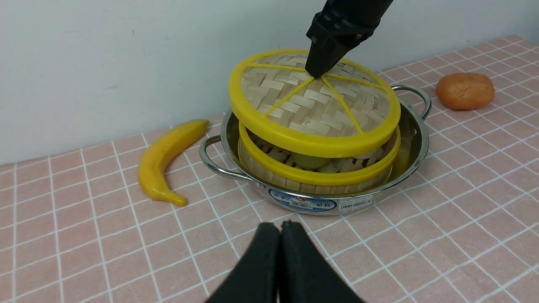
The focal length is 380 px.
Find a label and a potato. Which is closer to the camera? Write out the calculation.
Label: at (305, 204), depth ≈ 44.1 cm
Potato: at (465, 89), depth ≈ 62.2 cm
Compare the depths: 44.1 < 62.2
Closer: label
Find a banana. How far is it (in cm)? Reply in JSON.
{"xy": [177, 140], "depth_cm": 57.1}
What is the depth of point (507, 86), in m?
0.724
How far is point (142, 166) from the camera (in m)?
0.529
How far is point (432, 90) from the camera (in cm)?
71.6
